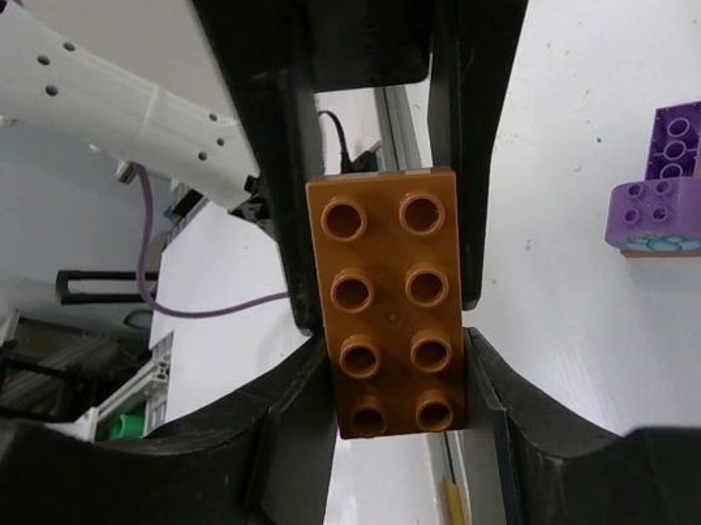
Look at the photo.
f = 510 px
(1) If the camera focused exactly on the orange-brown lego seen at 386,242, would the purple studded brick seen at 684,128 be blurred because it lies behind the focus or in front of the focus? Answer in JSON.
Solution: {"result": "behind the focus"}
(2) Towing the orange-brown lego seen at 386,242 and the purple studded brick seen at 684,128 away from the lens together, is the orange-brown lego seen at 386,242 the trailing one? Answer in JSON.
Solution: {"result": "yes"}
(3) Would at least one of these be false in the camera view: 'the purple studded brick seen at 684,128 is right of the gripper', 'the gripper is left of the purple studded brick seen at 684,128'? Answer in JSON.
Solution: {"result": "no"}
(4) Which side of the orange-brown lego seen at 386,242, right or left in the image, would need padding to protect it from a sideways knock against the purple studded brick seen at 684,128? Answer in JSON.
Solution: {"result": "right"}
